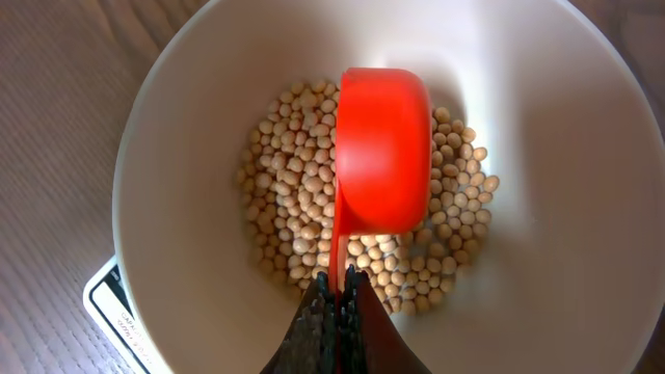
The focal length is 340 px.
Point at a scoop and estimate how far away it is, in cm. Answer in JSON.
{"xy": [384, 131], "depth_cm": 9.9}
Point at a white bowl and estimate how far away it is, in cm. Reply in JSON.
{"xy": [553, 310], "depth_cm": 11.8}
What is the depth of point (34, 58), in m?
0.216
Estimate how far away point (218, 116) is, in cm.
13.3
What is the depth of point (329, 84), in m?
0.163
